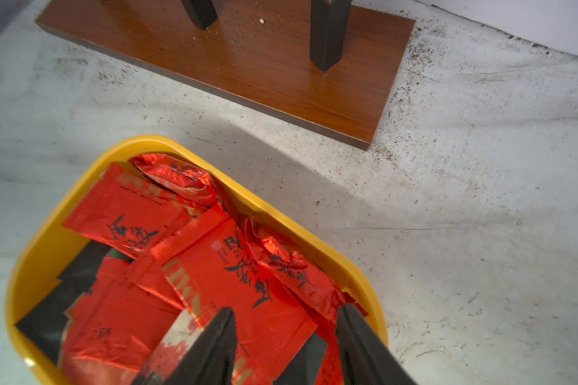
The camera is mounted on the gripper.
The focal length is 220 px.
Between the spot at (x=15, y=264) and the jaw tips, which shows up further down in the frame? the jaw tips
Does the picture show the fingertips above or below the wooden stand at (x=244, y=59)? below
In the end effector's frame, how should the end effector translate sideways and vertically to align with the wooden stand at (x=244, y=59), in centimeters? 4.9 centimeters left and 10.1 centimeters up
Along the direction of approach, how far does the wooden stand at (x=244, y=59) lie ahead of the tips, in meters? 0.223 meters
